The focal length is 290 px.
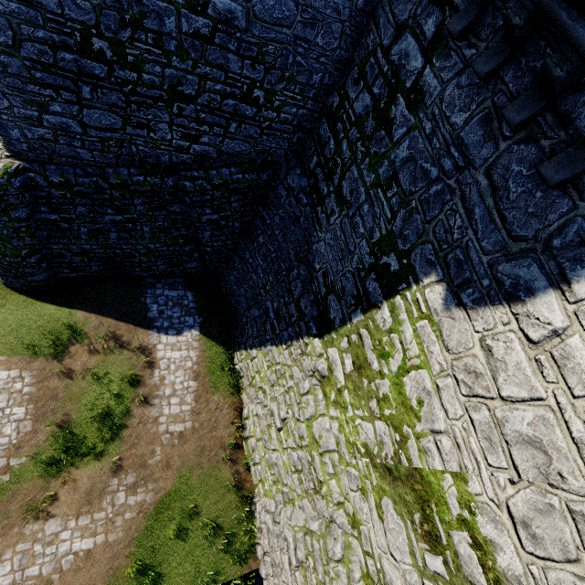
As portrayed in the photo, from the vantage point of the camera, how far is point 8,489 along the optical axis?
904cm

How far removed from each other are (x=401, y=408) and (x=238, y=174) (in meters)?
8.32

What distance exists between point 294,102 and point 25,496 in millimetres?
14366

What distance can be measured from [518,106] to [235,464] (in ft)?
41.6

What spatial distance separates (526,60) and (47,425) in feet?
49.1

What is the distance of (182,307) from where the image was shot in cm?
1298

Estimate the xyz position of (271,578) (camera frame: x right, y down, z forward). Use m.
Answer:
(-0.73, 9.74, 9.98)

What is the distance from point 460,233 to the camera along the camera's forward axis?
15.6 feet

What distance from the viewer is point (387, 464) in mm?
6344

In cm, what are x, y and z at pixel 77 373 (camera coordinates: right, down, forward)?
(-797, 300, 1084)

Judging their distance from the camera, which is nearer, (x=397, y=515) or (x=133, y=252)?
(x=397, y=515)

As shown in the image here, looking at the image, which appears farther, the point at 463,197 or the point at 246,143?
the point at 246,143

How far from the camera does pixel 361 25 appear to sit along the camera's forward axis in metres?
6.71

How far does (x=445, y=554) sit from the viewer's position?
509 cm

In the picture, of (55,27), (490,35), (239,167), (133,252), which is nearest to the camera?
(490,35)

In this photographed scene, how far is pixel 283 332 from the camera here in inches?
395

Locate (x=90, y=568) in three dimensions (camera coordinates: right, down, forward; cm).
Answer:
(-610, 830, 881)

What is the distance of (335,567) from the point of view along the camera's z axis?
752 cm

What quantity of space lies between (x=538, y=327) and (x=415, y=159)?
3558 millimetres

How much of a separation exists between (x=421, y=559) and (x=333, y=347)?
4.59 meters

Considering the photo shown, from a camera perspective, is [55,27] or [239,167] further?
[239,167]

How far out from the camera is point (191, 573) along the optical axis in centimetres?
959

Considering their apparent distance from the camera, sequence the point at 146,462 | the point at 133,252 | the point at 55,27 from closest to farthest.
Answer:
the point at 55,27, the point at 146,462, the point at 133,252
